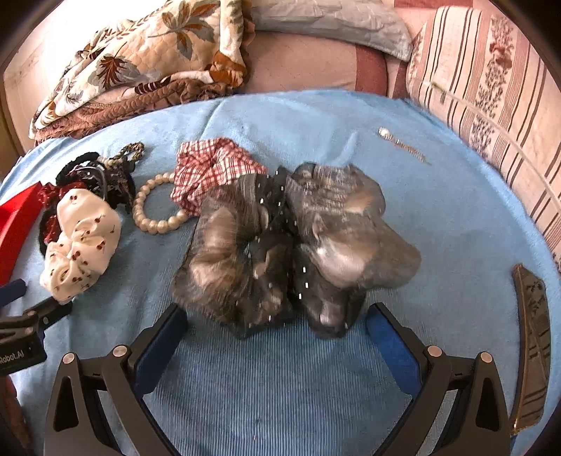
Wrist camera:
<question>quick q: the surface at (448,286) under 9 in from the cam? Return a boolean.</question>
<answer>True</answer>
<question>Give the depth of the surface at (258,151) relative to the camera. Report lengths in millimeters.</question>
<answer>202 mm</answer>
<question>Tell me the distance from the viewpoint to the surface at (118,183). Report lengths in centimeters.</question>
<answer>14.1 cm</answer>
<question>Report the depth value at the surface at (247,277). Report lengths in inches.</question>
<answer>3.5 in</answer>
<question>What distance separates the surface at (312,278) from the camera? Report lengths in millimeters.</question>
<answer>76 mm</answer>
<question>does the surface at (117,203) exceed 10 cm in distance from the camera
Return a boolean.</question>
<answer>True</answer>
